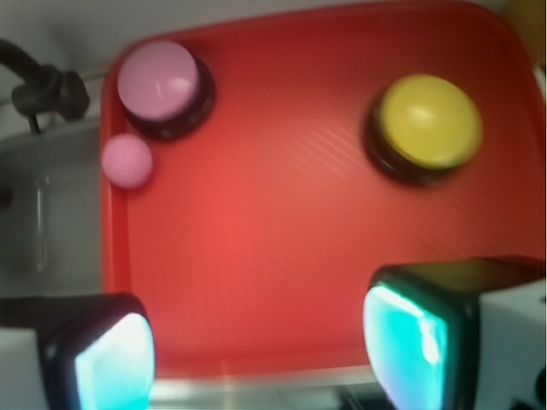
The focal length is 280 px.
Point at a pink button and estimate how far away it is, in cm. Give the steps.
Pixel: (158, 77)
Edge pixels: (121, 99), (195, 62)
Apparent span = √((195 − 121)² + (99 − 62)²) = 83 px
Real span ≈ 6.9 cm
Distance = focal length × real span ÷ apparent span = 280 × 6.9 ÷ 83 = 23.3 cm
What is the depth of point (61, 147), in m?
0.281
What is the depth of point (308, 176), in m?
0.238
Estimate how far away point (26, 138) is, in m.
0.283
